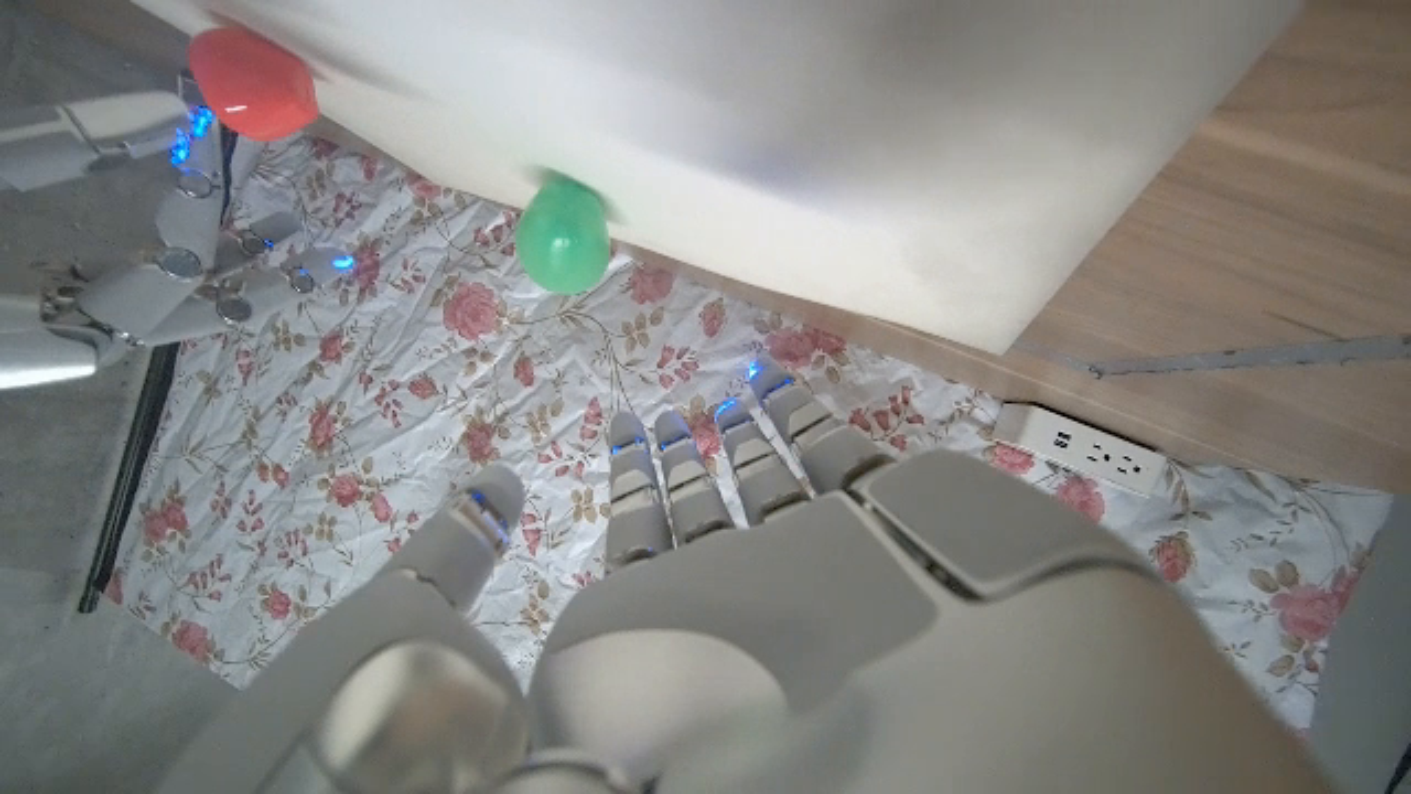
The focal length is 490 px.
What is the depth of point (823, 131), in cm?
16.3
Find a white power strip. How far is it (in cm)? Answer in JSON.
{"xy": [1070, 448], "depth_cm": 51.6}
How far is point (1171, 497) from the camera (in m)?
0.527
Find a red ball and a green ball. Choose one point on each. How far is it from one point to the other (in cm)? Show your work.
Red ball: at (250, 78), depth ≈ 30.7 cm
Green ball: at (563, 228), depth ≈ 34.1 cm
Offset across the image ≈ 20.0 cm
Depth offset = 34.1 - 30.7 = 3.4 cm
Total distance = sqrt(offset across the image^2 + depth offset^2) = sqrt(20.0^2 + 3.4^2) = 20.3 cm
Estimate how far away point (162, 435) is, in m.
0.853
